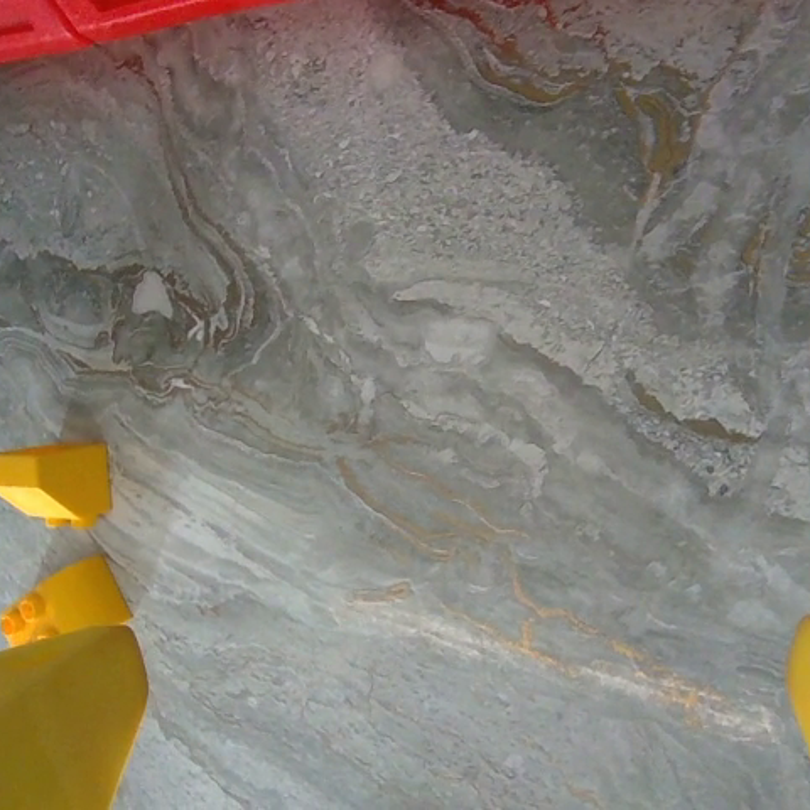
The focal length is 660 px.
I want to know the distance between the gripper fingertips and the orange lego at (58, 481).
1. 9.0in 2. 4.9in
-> 1
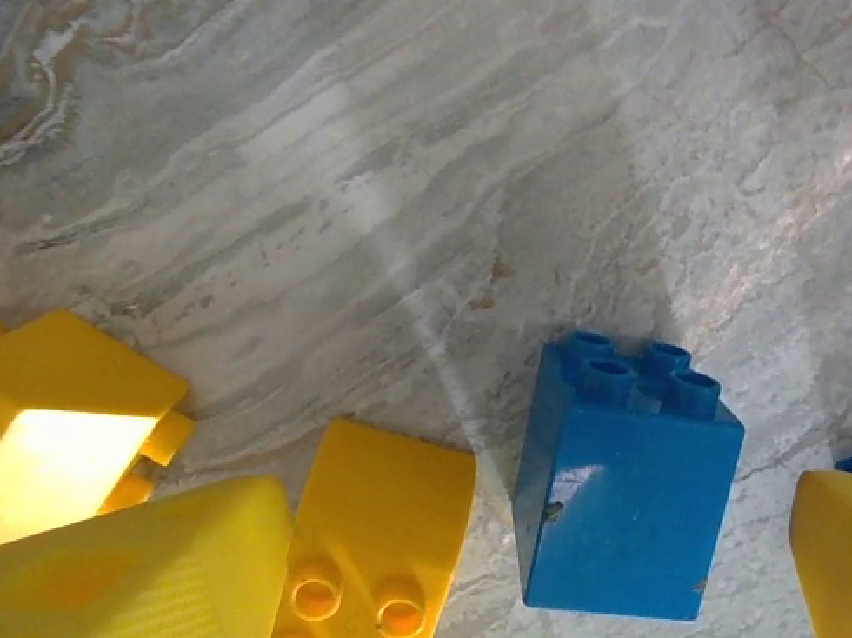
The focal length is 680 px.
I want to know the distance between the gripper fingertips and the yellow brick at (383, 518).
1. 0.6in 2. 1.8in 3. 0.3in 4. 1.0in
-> 2
